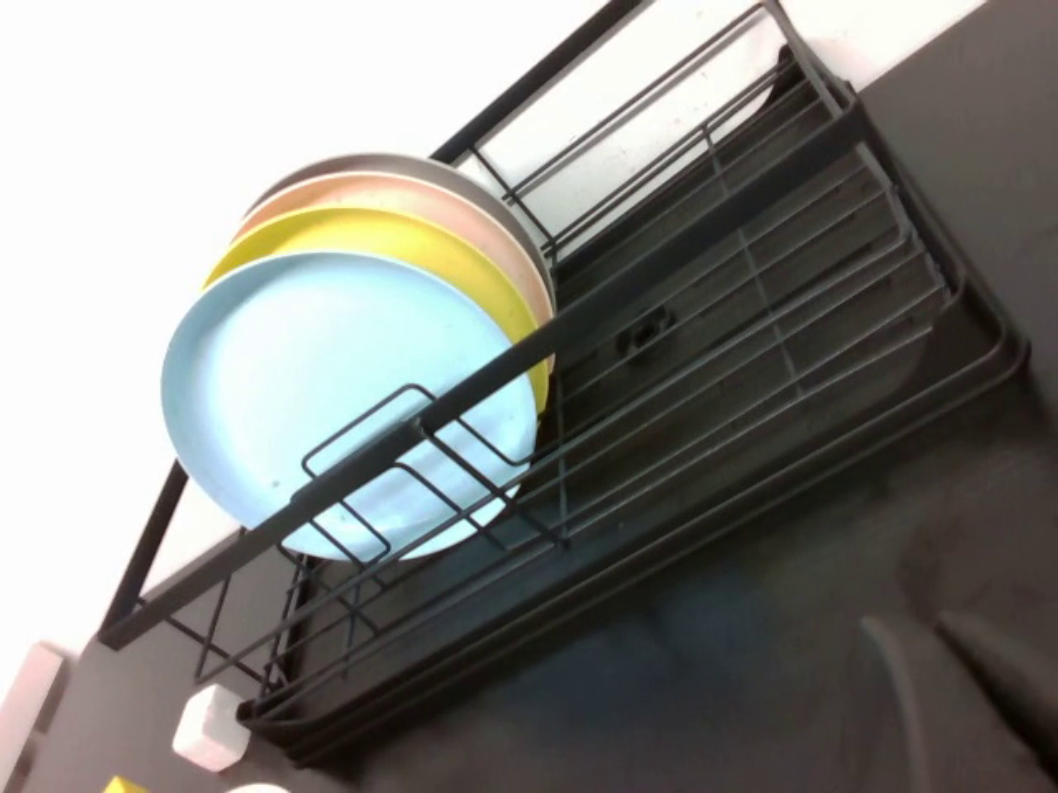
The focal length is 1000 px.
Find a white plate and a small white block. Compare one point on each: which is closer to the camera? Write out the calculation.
White plate: at (300, 339), depth ~ 49.9 cm
Small white block: at (210, 739), depth ~ 58.5 cm
Compare the depths: 49.9 < 58.5
Closer: white plate
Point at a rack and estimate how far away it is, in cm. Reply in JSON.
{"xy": [769, 314], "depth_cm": 52.2}
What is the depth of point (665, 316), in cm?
58.0
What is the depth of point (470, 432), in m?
0.525
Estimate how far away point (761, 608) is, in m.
0.416
